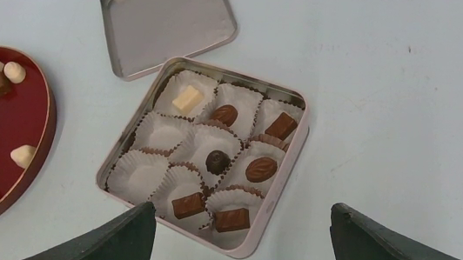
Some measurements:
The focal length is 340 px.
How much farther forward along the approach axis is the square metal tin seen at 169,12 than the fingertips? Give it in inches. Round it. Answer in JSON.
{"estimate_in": 17}
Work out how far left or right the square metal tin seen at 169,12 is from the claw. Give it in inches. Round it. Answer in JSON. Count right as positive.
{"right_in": -4}
